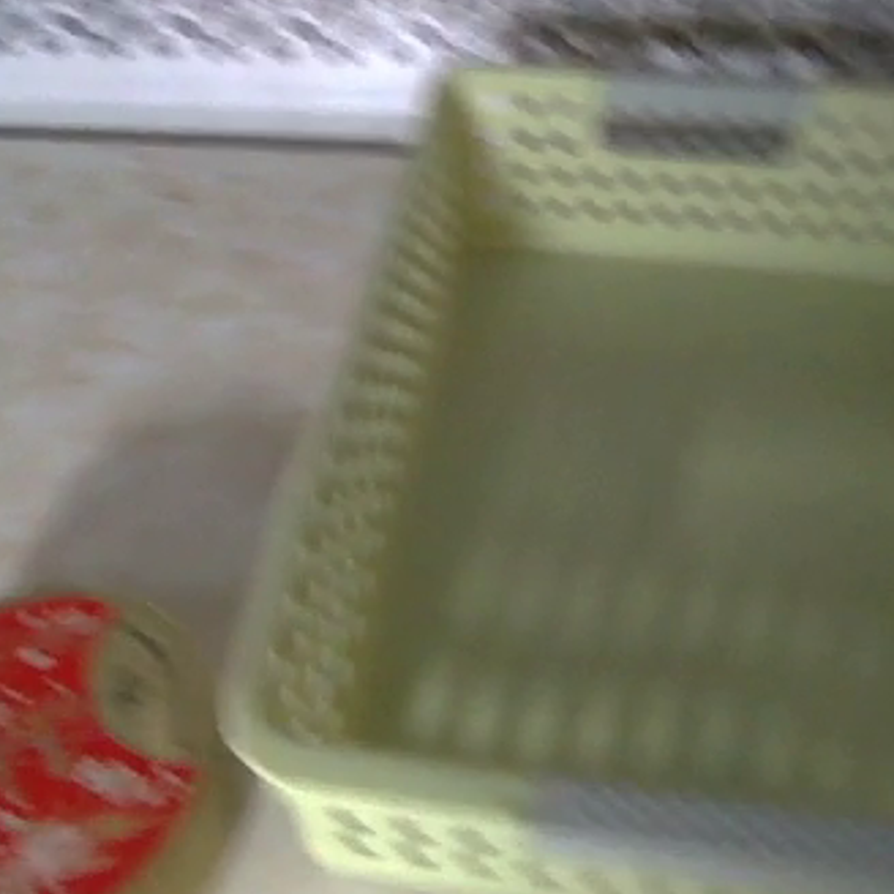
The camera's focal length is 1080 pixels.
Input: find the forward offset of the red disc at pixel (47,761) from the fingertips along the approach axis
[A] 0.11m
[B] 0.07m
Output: [A] 0.11m
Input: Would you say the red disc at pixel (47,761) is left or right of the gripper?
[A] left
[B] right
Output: [A] left
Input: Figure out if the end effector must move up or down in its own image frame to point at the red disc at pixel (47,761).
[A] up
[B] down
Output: [B] down
